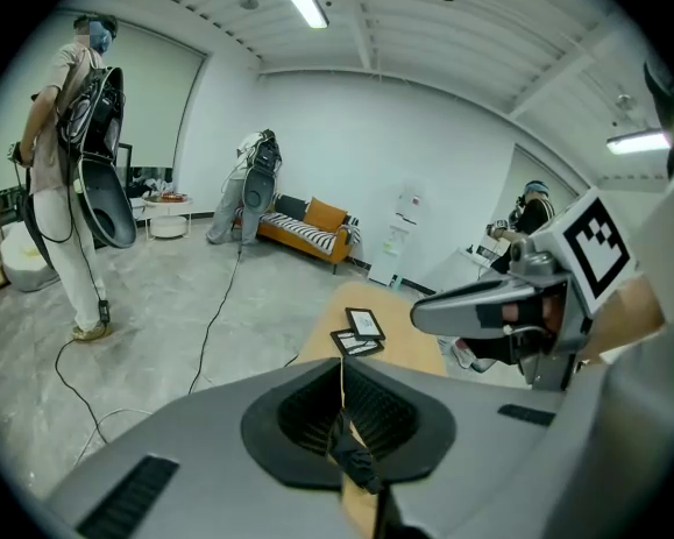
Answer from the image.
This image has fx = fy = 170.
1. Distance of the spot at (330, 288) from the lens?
5.8 feet.
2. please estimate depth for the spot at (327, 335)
1.8 feet.
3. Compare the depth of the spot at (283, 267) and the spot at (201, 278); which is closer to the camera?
The spot at (201, 278).
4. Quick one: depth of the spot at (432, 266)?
7.4 feet.
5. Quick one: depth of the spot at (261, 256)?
6.3 feet.
